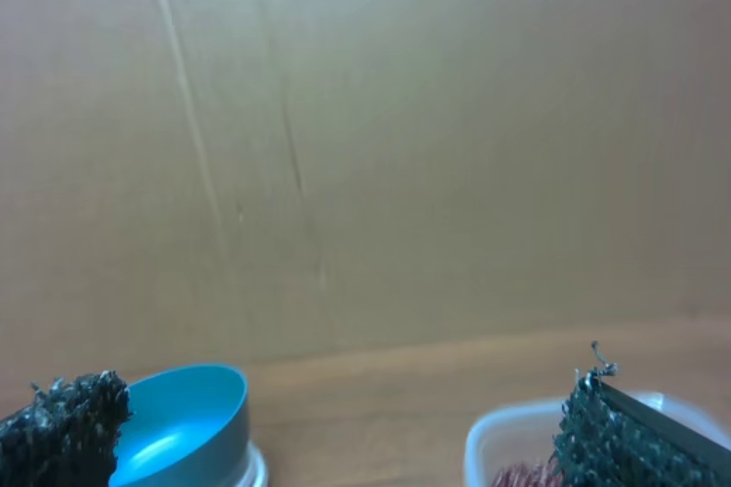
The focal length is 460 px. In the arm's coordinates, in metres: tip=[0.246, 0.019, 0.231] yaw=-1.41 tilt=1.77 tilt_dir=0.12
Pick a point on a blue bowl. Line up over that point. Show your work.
Blue bowl: pixel (185, 432)
Spot straight below the gripper: below the picture
Error right in the picture ≈ -0.218 m
Error up in the picture ≈ 0.317 m
Picture right, in the arm's axes = (cos(yaw), sin(yaw)) = (cos(-1.41), sin(-1.41)) = (0.160, -0.987)
Picture up, in the arm's axes = (-sin(yaw), cos(yaw)) = (0.987, 0.160)
Move = error right * picture right + error up * picture up = -0.218 * (0.160, -0.987) + 0.317 * (0.987, 0.160) = (0.278, 0.266) m
Target = tip + move = (0.246, 0.019) + (0.278, 0.266) = (0.524, 0.285) m
Length of the move = sqrt(0.278^2 + 0.266^2) = 0.385 m
Lined up before the move (within 0.02 m)? 0.385 >= 0.02, so no
